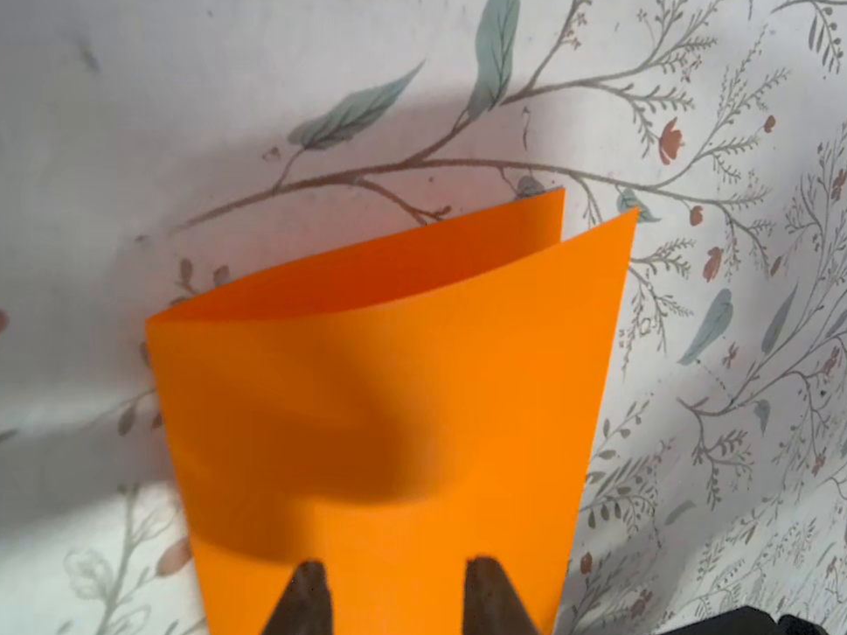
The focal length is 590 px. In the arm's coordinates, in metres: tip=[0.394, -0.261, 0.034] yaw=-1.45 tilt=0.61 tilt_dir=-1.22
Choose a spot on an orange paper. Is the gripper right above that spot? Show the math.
Orange paper: pixel (379, 384)
Spot straight below the gripper: (328, 508)
Offset right in the image ≈ 0.011 m
Offset up in the image ≈ 0.022 m
Image right, in the arm's axes = (cos(yaw), sin(yaw)) = (cos(-1.45), sin(-1.45)) = (0.121, -0.993)
Image up, in the arm's axes = (-sin(yaw), cos(yaw)) = (0.993, 0.121)
Move = offset right × image right + offset up × image up = 0.011 × (0.121, -0.993) + 0.022 × (0.993, 0.121) = (0.023, -0.008) m
New position = tip + move = (0.394, -0.261) + (0.023, -0.008) = (0.417, -0.269) m
Length of the move = √(0.023² + (-0.008)²) = 0.024 m
Lined up (within 0.02 m)? 0.024 ≥ 0.02, so no
